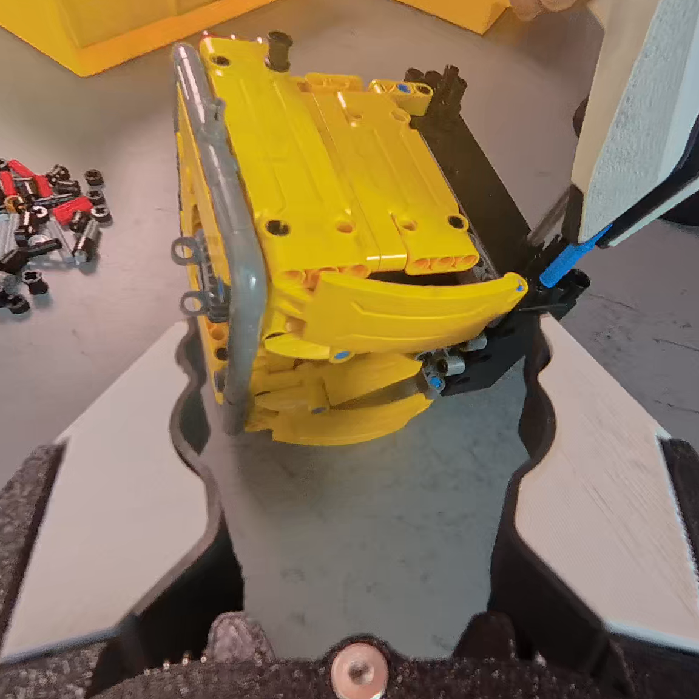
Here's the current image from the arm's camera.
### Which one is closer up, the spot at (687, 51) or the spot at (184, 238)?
the spot at (687, 51)

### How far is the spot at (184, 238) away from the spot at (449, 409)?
about 11.8 centimetres

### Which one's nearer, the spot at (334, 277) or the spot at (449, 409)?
the spot at (334, 277)

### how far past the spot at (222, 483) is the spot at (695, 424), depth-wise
about 3.5 centimetres

